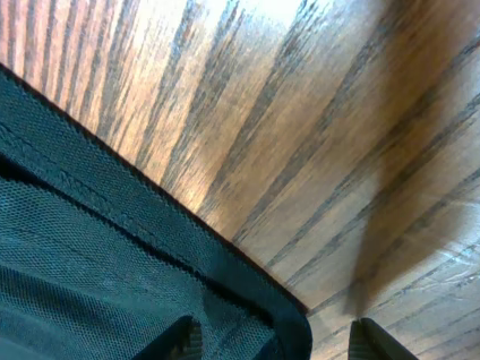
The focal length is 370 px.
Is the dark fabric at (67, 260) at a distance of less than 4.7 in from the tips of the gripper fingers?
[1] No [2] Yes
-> 2
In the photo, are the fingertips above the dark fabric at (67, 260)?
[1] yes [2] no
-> 2
